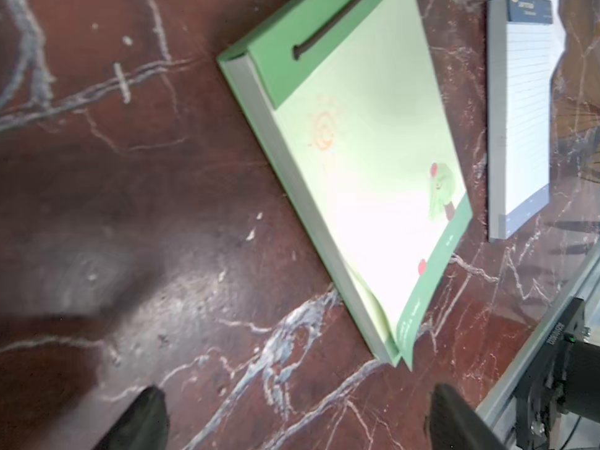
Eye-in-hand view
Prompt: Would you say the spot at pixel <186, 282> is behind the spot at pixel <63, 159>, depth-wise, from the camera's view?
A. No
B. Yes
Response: B

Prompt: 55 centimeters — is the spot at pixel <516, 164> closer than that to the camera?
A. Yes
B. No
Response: A

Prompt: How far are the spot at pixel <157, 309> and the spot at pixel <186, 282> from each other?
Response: 1.1 centimeters

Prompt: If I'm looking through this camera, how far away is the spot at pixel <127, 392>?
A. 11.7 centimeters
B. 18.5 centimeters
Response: A

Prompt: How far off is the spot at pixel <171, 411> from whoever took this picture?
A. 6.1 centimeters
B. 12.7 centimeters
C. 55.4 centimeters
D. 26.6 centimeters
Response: B

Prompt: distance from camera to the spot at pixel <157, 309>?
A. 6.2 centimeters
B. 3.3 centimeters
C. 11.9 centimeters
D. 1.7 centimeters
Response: C

